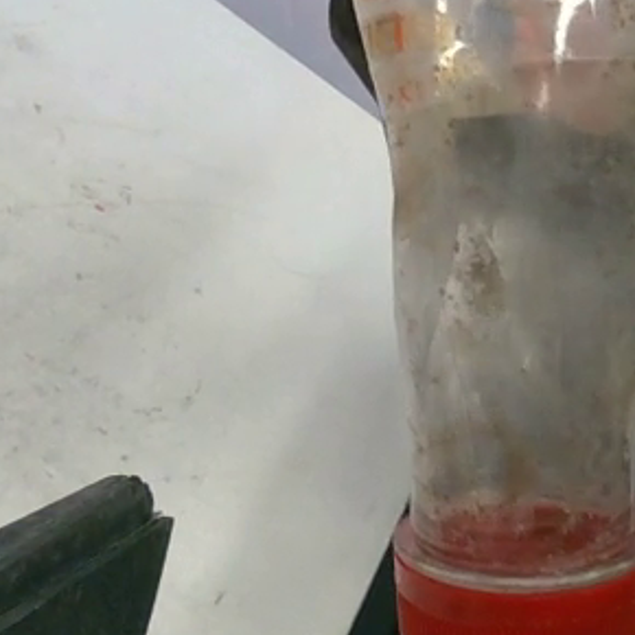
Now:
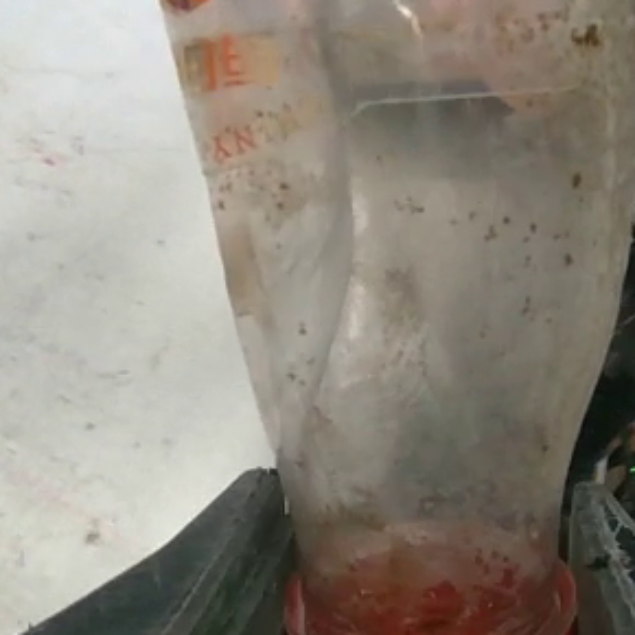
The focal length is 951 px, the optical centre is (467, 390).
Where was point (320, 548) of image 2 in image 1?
moved
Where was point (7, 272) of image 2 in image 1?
[55, 307]
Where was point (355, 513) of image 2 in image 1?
moved
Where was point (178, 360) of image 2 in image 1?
[208, 402]
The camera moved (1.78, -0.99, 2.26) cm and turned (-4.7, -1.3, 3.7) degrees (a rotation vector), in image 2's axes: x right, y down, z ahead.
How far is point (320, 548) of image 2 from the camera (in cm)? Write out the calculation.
Same point in image 1: it moved, so can't triangulate
Estimated depth ~ 9.8 cm
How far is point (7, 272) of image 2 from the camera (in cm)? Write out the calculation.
Same point in image 1: (55, 307)
Lens distortion: small
Corrected for the turn = (55, 307) rotated by (4.7, 1.3, -3.7) degrees = (70, 255)
Parallax in x = 70 - 7 = 63 px
Pixels from centre = 70 - 467 = -397 px
Depth = (focal length * move right - pixels from centre * move ahead) / parallax = (951 * 1.78 - (-397) * 2.26) / 63 = (1692.78 - (-897.22)) / 63 = 2590 / 63 = 41.1 cm
